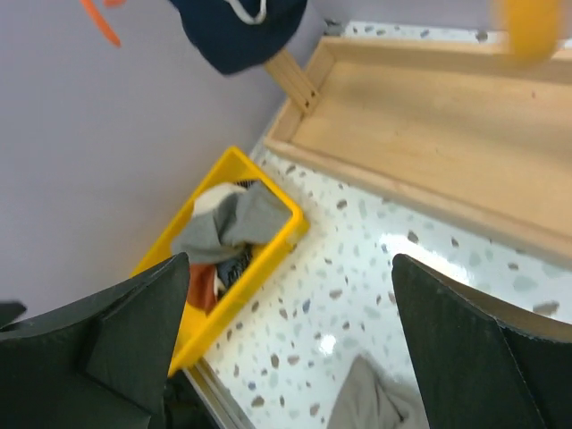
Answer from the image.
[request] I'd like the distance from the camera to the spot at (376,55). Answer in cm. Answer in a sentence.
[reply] The camera is 60.6 cm from the spot at (376,55).
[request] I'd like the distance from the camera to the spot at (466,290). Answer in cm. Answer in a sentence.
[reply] The camera is 10.0 cm from the spot at (466,290).
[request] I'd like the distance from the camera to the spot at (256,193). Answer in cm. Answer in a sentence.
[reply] The camera is 59.7 cm from the spot at (256,193).
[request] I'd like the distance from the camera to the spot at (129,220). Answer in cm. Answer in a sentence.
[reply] The camera is 67.9 cm from the spot at (129,220).
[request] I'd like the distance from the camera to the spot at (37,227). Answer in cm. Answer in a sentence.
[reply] The camera is 57.8 cm from the spot at (37,227).
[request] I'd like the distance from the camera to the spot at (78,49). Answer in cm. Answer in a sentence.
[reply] The camera is 51.6 cm from the spot at (78,49).
